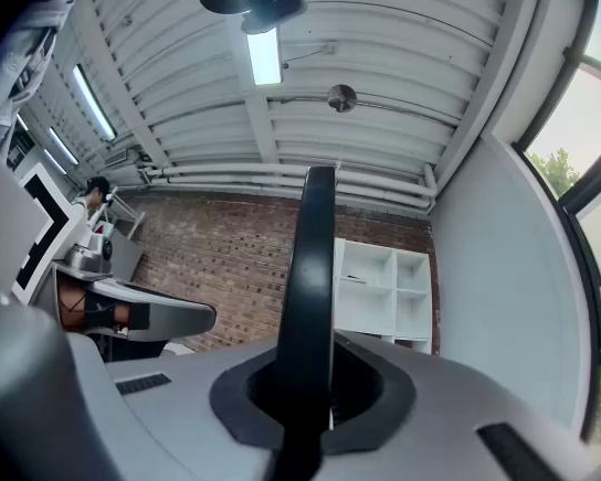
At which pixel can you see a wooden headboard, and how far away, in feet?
I can't tell, because I don't see any wooden headboard.
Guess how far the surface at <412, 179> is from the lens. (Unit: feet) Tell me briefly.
The surface at <412, 179> sits 5.4 ft from the camera.
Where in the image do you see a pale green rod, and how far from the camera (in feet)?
The camera can't see the pale green rod from here.
